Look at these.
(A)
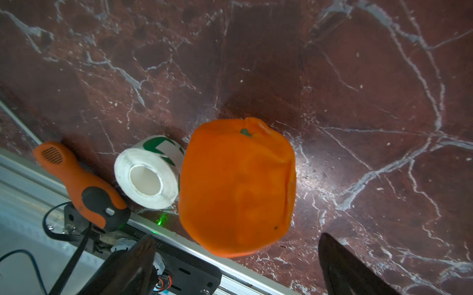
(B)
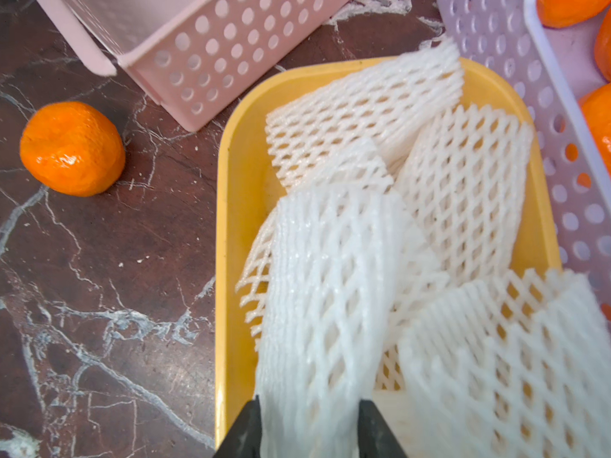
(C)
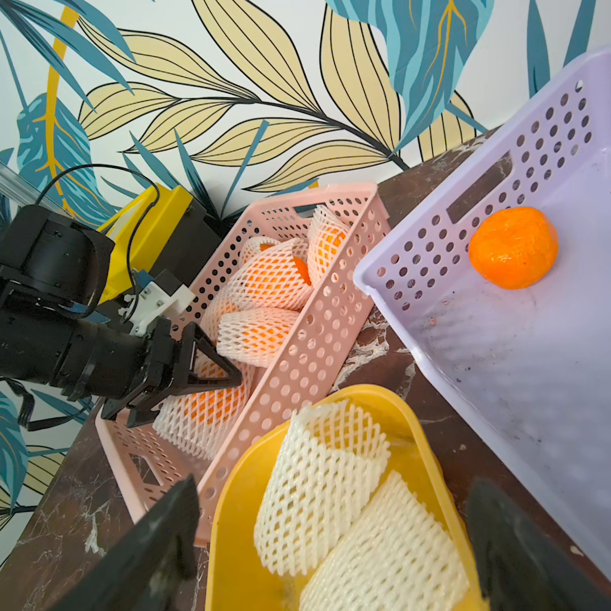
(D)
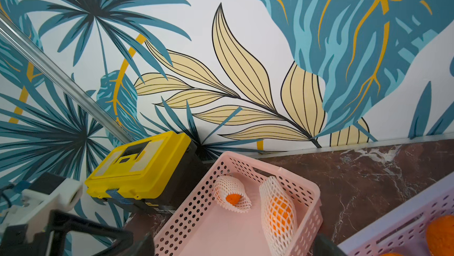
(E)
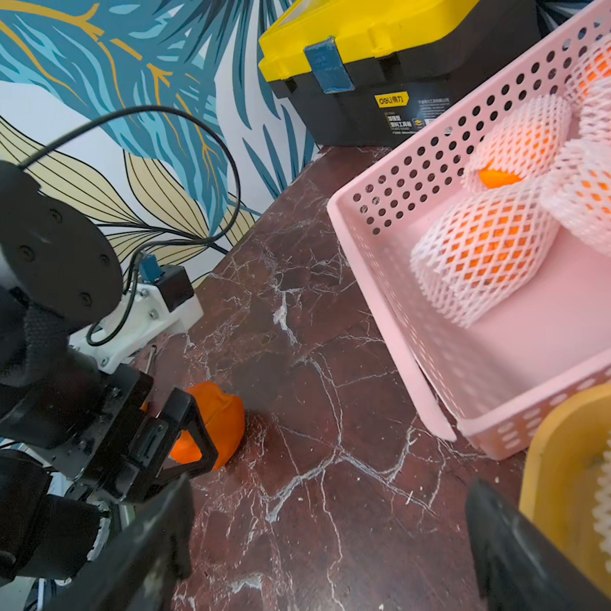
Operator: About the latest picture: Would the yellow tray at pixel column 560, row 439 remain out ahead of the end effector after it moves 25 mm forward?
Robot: yes
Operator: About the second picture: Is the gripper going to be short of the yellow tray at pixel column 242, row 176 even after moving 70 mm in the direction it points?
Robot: yes
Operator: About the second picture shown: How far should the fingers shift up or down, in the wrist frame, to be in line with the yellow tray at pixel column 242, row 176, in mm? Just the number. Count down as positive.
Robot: -50
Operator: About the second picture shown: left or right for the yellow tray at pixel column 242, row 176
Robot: left
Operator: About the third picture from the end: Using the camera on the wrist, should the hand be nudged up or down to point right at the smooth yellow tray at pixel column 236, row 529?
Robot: down
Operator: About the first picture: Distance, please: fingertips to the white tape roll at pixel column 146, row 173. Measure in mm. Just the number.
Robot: 85
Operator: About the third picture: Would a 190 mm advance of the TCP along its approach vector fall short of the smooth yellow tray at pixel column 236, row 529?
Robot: no
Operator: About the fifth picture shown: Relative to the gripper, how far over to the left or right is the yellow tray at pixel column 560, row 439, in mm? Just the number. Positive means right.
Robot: 112
